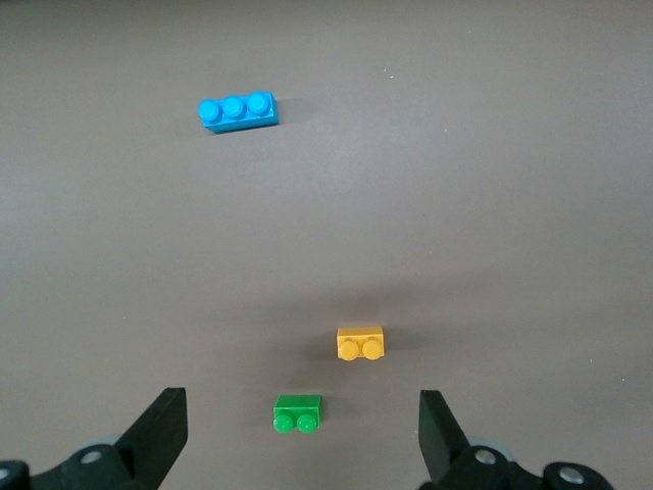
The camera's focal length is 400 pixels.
Prompt: Does the end effector need a leftward or rightward shift to align with the blue brick @ (232, 112)?
Response: left

Prompt: Does the end effector need a leftward or rightward shift to align with the yellow block @ (357, 341)?
Response: right

Prompt: Does the end effector need a leftward or rightward shift to align with the green two-stud brick @ (296, 410)?
Response: left

Prompt: Looking through the gripper camera, what's the vertical distance between the gripper's aim line and the blue brick @ (232, 112) in centimetres? Number only. Positive means down.
Response: -20.3

Prompt: In the gripper's frame of reference, is the green two-stud brick @ (296, 410) up or down from the jaws' axis, and how much in centimetres? Number only. Use signs: + is down.
Response: 19.2

Prompt: What is the forward (approach-axis) distance from the jaw tips to the yellow block @ (357, 341) in centimetres? Number only.
Response: 36.7

